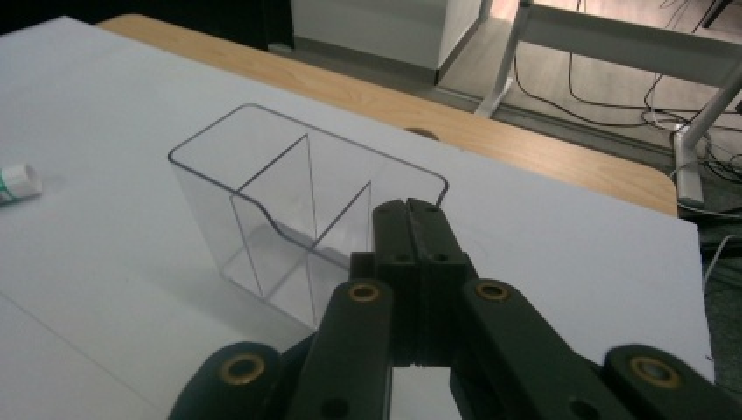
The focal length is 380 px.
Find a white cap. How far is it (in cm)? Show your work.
Position in the image: (20, 177)
Edges: (17, 164), (23, 197)
Span in the image = √((23 − 17)² + (197 − 164)²) = 34 px
True span ≈ 2.5 cm
Distance from the camera = focal length × true span / span in the image = 380 × 2.5 / 34 = 27.9 cm
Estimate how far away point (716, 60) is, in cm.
124.6
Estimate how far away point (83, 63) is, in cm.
45.2
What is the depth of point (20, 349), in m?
0.218
